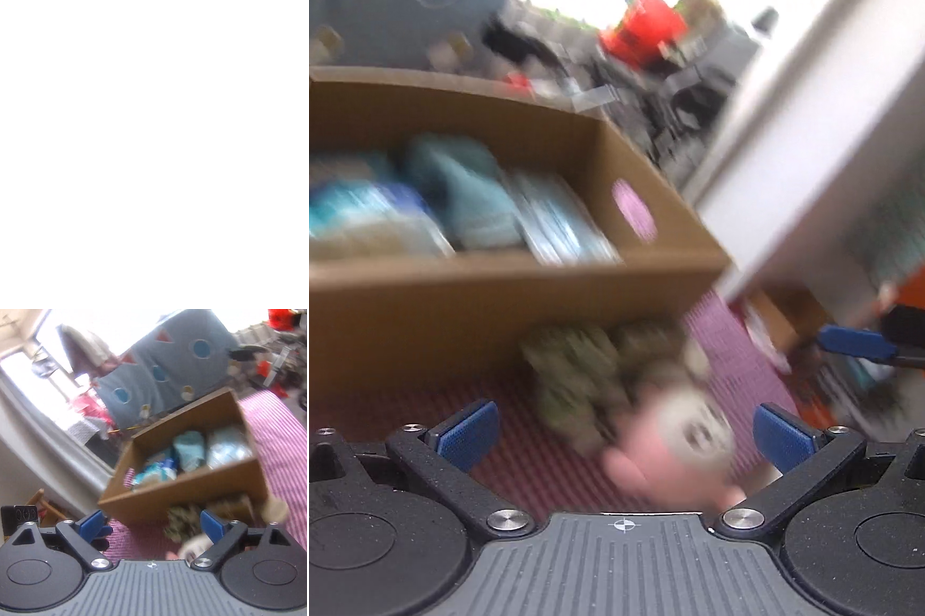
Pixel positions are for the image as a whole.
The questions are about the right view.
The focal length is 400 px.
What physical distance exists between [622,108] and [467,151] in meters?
0.909

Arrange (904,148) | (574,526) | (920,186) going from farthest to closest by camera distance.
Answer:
(920,186), (904,148), (574,526)

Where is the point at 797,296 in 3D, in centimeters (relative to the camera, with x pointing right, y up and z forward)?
(61.4, 4.0, 127.1)

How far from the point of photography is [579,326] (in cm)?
28.1

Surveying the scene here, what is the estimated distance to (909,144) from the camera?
90.3 cm

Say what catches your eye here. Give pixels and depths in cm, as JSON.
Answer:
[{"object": "brown corrugated cardboard box", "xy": [476, 301], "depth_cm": 20.3}, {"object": "plush toy", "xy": [625, 386], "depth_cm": 30.6}]

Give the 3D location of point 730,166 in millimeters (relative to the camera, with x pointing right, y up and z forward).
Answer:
(338, 425, 1115)

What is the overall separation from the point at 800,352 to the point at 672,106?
87.1cm

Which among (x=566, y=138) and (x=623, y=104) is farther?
(x=623, y=104)

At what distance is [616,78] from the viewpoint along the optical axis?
124.1 centimetres

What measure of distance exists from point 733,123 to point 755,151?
120 millimetres

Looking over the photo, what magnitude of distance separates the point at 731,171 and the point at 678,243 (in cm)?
84.0

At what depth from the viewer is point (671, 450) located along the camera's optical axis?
236 mm

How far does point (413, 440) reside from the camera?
3.27 inches

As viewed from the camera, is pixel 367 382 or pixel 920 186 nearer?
pixel 367 382

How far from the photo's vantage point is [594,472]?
0.277 metres

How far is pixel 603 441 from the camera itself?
275 millimetres

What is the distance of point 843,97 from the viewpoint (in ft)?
2.637
